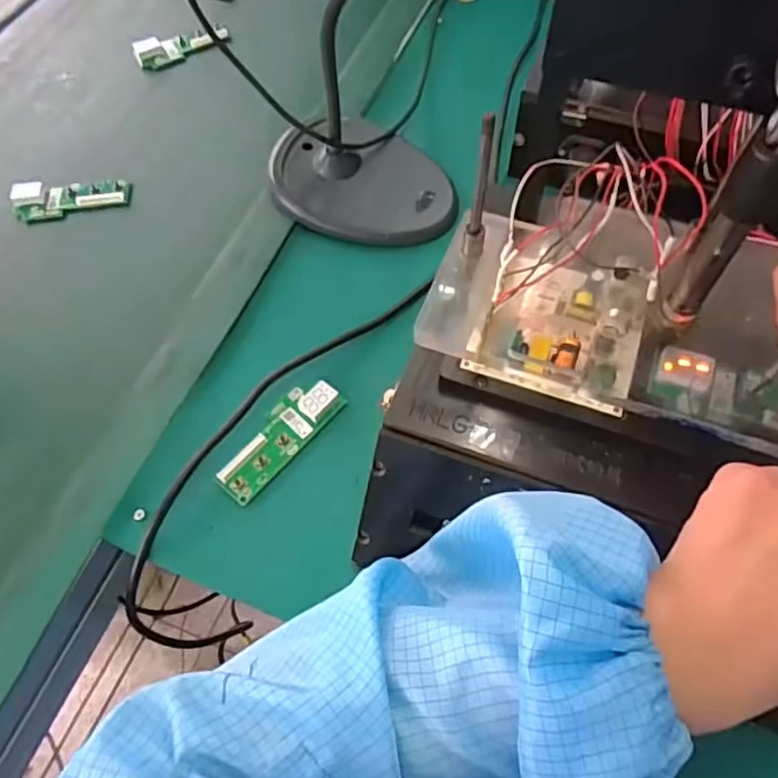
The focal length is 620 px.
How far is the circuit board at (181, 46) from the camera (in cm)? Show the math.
Opposite edges: (135, 59), (229, 33)
Real span ≈ 10.3 cm
Span in pixels = sqrt((229 - 135)^2 + (59 - 33)^2) = 98 px
Distance = focal length * real span / span in pixels = 620 * 10.3 / 98 = 65.2 cm
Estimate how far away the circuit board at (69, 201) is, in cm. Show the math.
Opposite edges: (11, 204), (132, 192)
Real span ≈ 10.8 cm
Span in pixels = sqrt((132 - 11)^2 + (204 - 192)^2) = 122 px
Distance = focal length * real span / span in pixels = 620 * 10.8 / 122 = 54.9 cm
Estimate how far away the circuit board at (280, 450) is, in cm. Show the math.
Opposite edges: (331, 384), (225, 493)
Real span ≈ 10.4 cm
Span in pixels = sqrt((331 - 225)^2 + (493 - 384)^2) = 152 px
Distance = focal length * real span / span in pixels = 620 * 10.4 / 152 = 42.4 cm
